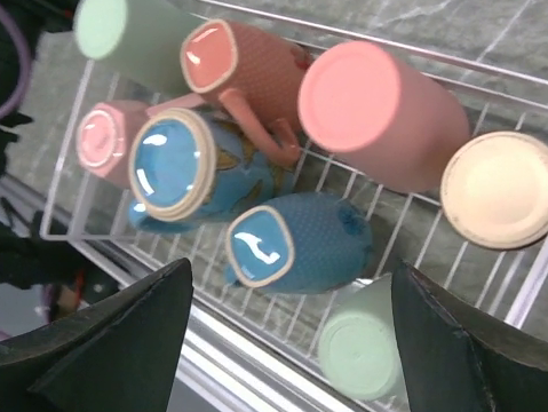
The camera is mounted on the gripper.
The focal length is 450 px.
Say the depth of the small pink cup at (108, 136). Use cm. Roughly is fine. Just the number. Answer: 37
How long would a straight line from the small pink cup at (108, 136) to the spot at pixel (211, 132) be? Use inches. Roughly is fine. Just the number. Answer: 4
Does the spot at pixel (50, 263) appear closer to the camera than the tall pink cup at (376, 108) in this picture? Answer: no
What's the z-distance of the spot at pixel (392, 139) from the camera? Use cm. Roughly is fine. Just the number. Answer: 24
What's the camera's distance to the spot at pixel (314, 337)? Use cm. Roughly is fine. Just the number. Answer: 44
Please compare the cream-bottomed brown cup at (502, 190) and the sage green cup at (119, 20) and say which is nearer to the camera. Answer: cream-bottomed brown cup
